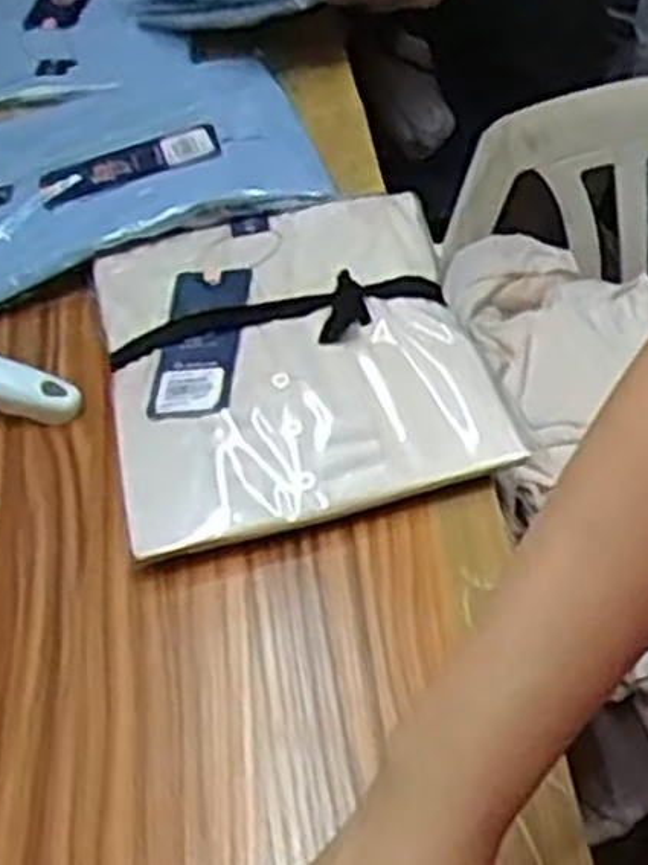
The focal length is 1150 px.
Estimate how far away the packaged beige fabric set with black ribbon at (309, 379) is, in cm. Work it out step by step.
Edge pixels: (125, 518), (521, 430)
True size ~ 23.4 cm
Size in pixels = sqrt((521 - 125)**2 + (518 - 430)**2) = 406 px
Depth = focal length * true size / size in pixels = 1150 * 23.4 / 406 = 66.3 cm
